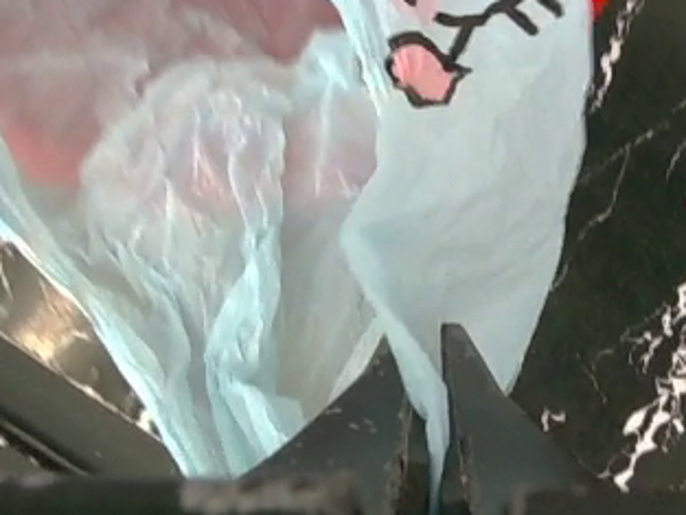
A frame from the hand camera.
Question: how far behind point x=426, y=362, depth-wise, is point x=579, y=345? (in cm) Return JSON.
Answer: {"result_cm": 32.7}

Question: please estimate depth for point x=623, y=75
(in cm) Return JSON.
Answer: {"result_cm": 44.6}

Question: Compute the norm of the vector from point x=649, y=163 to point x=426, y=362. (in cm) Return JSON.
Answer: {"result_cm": 36.6}

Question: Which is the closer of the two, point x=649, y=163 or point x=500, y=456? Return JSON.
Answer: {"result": "point x=500, y=456"}

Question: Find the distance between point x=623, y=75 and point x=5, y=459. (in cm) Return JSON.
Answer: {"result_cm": 38.2}

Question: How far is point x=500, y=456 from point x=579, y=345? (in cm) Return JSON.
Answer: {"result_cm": 37.7}

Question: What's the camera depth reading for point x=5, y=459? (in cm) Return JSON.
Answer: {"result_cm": 46.7}

